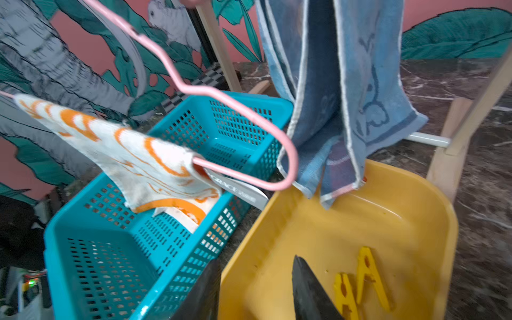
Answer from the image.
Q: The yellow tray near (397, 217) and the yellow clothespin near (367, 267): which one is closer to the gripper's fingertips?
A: the yellow clothespin
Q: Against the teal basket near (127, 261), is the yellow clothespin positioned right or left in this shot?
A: right
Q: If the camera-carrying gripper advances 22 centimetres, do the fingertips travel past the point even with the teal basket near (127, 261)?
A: yes
